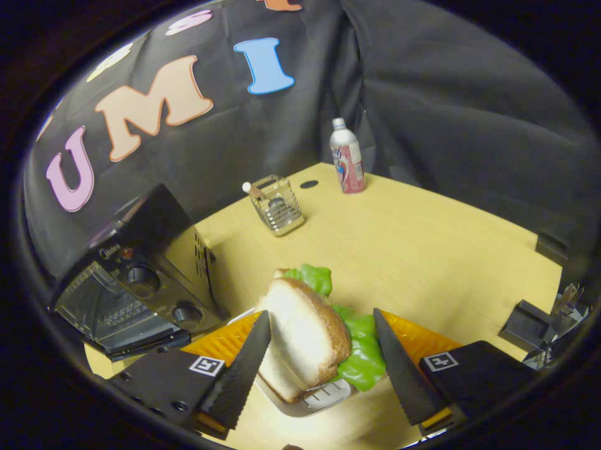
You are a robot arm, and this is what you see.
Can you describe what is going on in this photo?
A two-fingered gripper with black and orange parts is at a sandwich of bread and green lettuce on a light yellow table. A black toaster oven stands on the left, with a small metal basket and a bottle further back. Dark fabric hangs behind the table, with large colourful letters on it.
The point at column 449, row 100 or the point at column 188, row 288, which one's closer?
The point at column 188, row 288.
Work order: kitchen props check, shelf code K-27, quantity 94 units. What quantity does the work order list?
The work order lists a quantity of 94 units.
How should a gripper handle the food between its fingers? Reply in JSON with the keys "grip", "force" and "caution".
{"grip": "hold the bread from both sides", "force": "gentle", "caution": "avoid squashing the bread or letting the lettuce slip out"}
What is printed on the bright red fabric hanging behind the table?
The fabric is black, with colourful letters on it.
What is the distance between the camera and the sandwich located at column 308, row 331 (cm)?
About 10.3 cm.
